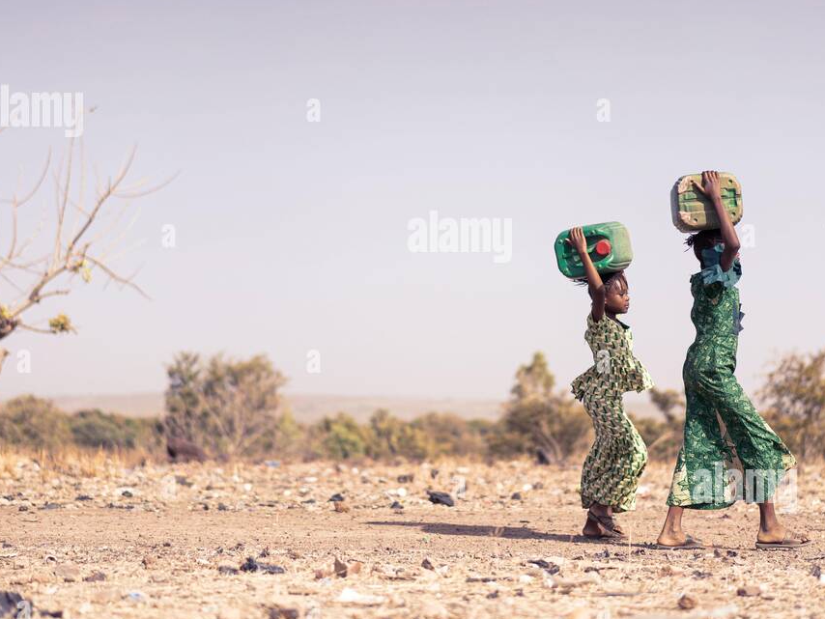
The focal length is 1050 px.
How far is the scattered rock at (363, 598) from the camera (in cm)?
508.2
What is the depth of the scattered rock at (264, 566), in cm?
608.6
